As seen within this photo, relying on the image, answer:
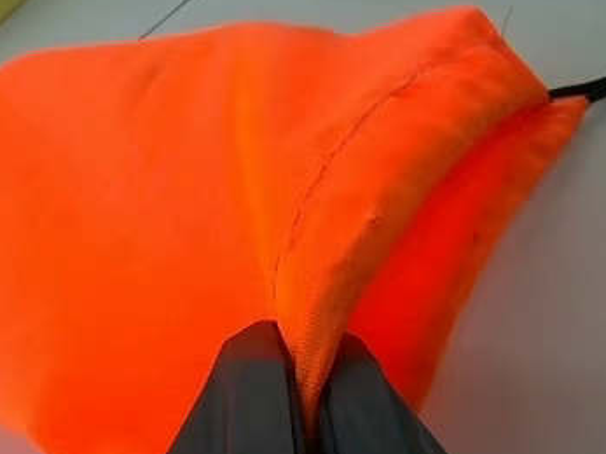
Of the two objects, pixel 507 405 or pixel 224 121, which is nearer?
pixel 507 405

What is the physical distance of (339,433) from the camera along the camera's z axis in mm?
69

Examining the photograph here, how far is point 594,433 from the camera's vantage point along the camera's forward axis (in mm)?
113

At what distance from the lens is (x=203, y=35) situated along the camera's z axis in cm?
19.9

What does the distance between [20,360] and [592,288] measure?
0.115 m

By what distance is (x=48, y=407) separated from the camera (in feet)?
0.421

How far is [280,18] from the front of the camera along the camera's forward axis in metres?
0.264

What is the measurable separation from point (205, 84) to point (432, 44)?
0.061 m

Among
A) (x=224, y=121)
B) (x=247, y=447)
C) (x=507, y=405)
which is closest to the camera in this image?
(x=247, y=447)

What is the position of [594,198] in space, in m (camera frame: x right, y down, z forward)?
(0.059, -0.006, 0.149)

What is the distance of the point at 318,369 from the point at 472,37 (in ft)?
0.316

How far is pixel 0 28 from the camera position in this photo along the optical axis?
39.8 centimetres

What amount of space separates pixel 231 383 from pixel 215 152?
0.287ft

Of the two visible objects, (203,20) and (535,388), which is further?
(203,20)

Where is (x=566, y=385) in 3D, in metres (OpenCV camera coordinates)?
(0.044, 0.027, 0.120)

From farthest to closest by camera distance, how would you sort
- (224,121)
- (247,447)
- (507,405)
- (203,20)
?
(203,20) → (224,121) → (507,405) → (247,447)

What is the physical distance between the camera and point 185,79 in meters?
0.186

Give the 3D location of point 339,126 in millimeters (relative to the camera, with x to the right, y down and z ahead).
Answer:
(6, -18, 127)

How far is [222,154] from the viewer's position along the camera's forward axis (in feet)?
0.497

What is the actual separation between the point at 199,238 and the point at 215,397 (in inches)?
2.67

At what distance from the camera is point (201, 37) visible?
198 millimetres
